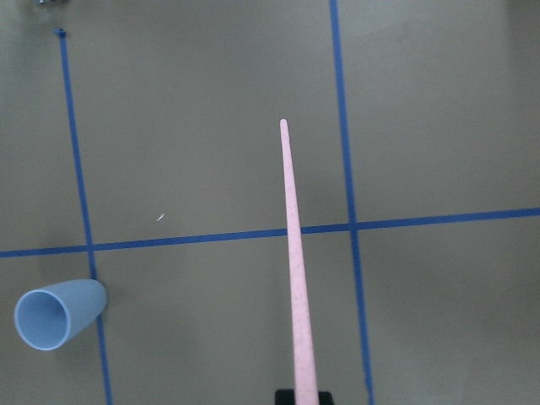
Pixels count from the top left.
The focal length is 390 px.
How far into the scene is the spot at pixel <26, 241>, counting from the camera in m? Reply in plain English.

It's roughly 0.613 metres from the lens.

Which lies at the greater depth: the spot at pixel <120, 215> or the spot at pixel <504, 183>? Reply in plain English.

It's the spot at pixel <120, 215>.

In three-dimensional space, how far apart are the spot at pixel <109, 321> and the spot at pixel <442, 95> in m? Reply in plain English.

0.575 metres or so.

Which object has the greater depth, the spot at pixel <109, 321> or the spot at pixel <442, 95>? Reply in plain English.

The spot at pixel <109, 321> is further away.

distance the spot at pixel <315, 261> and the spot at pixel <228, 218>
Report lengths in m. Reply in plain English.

Around 0.137 metres.

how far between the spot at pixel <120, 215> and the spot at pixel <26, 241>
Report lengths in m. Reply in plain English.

Around 0.167 metres.

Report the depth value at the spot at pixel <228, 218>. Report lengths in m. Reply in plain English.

I'd estimate 0.559 metres.

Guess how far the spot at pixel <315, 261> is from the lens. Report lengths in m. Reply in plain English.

Roughly 0.540 metres from the viewpoint.

